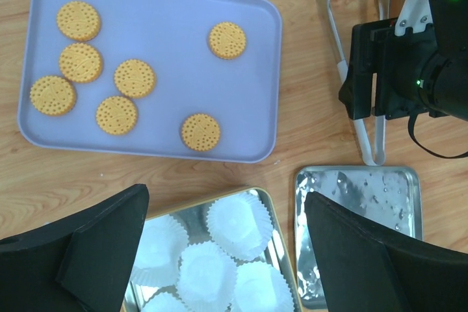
vector from the fingertips to the cookie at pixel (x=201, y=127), camera axes (x right, y down, z forward), in cm?
-3.0, -5.8, 20.0
